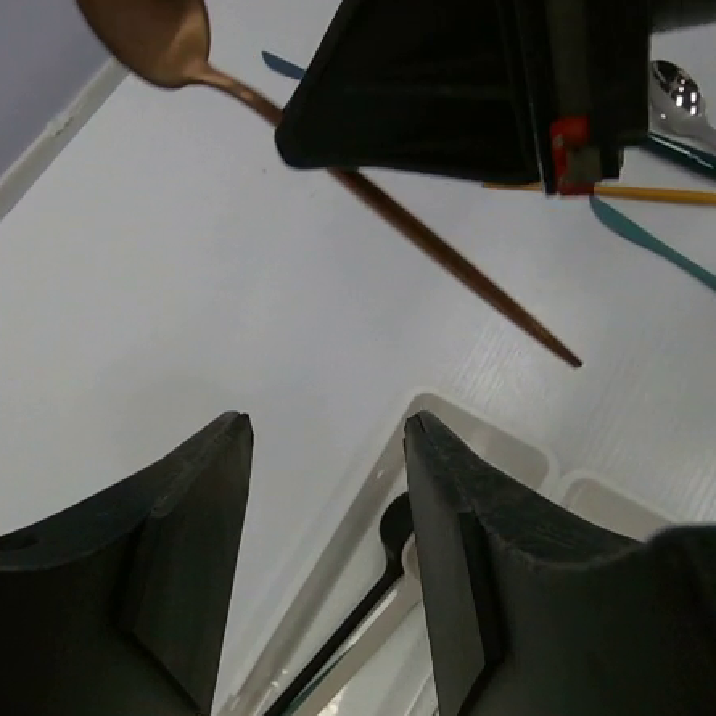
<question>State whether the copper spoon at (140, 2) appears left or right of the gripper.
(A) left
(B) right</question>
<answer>A</answer>
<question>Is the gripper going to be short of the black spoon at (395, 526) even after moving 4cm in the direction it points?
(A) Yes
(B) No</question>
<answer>A</answer>
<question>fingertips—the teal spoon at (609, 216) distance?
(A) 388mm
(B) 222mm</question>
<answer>A</answer>
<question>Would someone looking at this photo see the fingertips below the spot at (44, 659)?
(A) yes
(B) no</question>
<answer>B</answer>
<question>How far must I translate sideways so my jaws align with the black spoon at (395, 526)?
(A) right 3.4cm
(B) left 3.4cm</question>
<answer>A</answer>
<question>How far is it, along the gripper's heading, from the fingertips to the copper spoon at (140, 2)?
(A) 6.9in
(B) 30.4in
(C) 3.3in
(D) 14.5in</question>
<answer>C</answer>
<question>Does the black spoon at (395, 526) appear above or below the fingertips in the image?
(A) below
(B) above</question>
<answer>A</answer>
